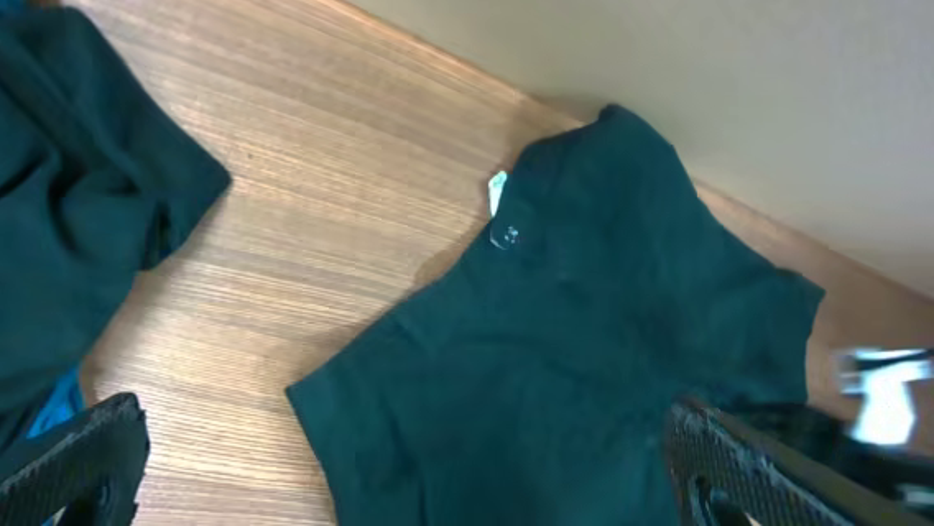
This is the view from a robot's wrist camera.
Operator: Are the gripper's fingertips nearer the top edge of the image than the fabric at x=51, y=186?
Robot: no
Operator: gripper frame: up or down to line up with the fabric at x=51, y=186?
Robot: down
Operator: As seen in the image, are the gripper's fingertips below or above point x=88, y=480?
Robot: above
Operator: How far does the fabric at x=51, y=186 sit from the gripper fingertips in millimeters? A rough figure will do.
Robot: 265 mm
